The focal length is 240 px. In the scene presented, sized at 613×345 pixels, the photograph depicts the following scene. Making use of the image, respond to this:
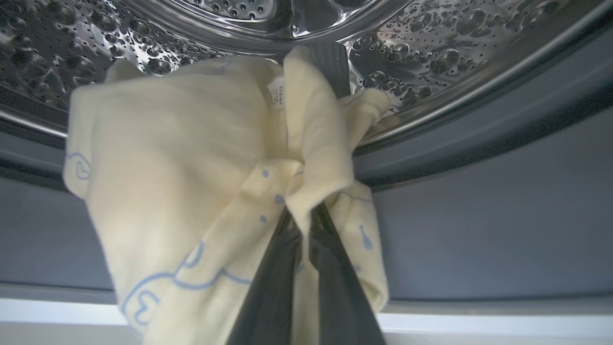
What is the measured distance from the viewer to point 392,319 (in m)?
0.130

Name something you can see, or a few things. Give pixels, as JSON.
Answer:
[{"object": "grey gasket", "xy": [479, 216]}, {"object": "steel drum", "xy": [431, 43]}, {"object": "cream-yellow garment", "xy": [191, 158]}]
